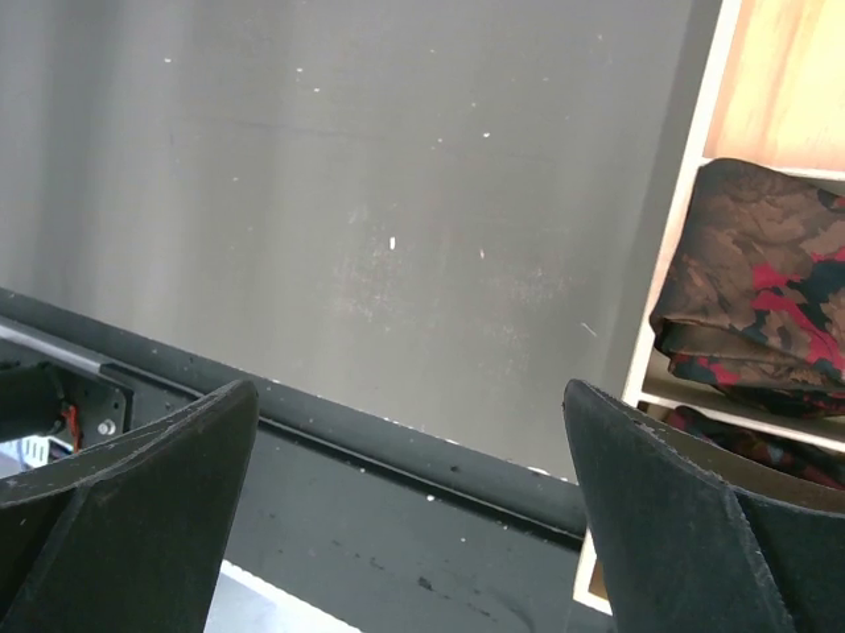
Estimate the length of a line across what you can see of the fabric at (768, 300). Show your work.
True size: about 9.2 cm
Opposite edges: (736, 397), (807, 185)
Size in the image = sqrt((807 - 736)^2 + (397 - 185)^2) = 224 px
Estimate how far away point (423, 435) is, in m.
0.346
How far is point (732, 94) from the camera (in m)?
0.258
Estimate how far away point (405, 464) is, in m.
0.352
